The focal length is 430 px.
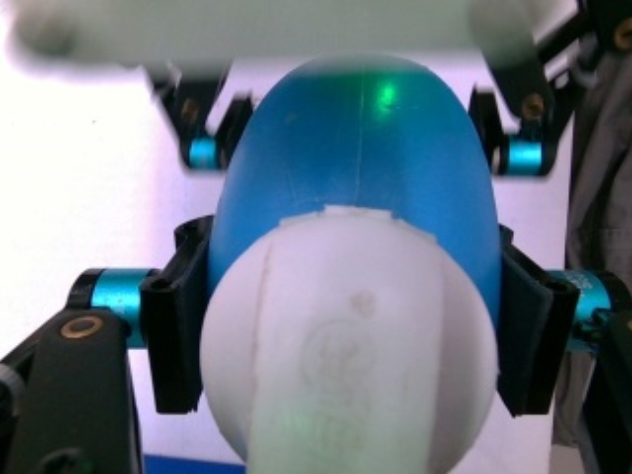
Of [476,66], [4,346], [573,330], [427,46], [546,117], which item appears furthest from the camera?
[4,346]

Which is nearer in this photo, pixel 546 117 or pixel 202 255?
pixel 202 255

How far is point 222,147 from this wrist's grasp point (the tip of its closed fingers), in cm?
6.5

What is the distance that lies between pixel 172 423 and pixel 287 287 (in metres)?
0.35

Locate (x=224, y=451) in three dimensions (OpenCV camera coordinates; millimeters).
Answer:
(-77, 180, 355)

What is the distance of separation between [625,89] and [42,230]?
47.8cm

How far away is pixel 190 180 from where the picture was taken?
1.137ft

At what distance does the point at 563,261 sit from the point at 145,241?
33.5 centimetres

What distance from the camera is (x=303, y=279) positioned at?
0.203ft

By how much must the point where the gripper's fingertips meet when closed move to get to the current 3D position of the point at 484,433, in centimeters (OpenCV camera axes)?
(13.0, 15.1, 23.4)

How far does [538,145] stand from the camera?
0.433 ft

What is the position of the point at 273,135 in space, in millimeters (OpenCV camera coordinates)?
(-9, -20, 86)

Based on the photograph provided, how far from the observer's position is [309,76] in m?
0.09

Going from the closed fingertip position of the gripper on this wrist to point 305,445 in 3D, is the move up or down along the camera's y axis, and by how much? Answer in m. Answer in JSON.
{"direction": "down", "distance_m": 0.019}

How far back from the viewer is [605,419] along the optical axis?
2.72 inches

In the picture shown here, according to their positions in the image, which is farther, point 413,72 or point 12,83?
point 12,83

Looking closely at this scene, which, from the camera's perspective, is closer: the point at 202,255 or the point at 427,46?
the point at 427,46

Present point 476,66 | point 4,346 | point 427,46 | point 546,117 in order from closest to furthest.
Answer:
point 427,46, point 546,117, point 476,66, point 4,346

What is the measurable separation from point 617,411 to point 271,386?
0.05 meters

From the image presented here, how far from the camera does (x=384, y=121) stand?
0.271 ft

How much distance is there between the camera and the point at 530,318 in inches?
3.15

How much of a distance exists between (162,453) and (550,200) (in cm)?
37.7

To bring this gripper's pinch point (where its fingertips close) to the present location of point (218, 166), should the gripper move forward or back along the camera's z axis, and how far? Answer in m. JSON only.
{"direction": "forward", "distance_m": 0.038}

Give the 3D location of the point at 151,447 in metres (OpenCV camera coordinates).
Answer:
(-0.140, 0.179, 0.357)

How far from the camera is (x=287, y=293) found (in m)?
0.06

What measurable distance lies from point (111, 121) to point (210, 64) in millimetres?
334

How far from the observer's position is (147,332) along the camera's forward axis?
78 millimetres
